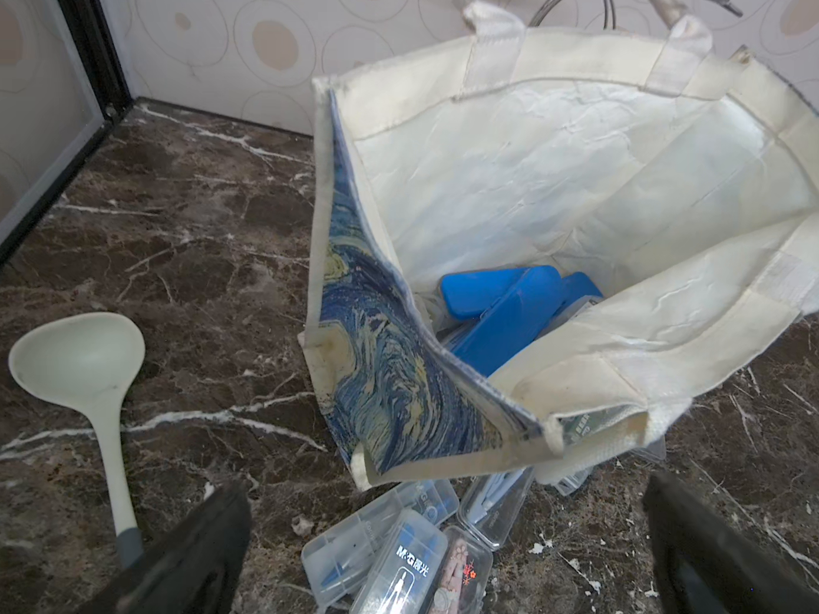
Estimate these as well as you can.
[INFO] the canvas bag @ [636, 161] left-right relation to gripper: right
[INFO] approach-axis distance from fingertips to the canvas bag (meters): 0.325
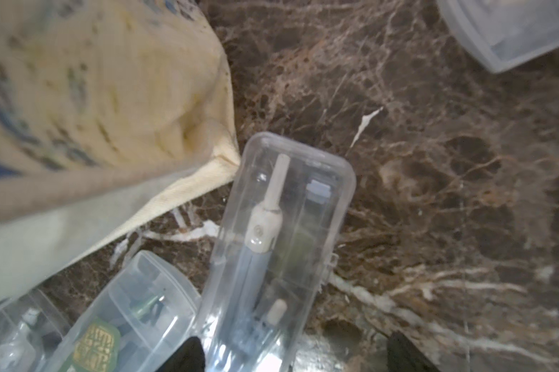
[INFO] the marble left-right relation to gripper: right
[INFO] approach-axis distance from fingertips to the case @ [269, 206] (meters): 0.025
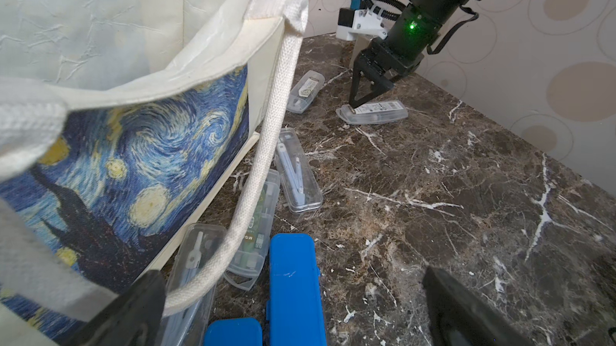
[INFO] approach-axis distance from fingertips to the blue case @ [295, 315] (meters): 0.084
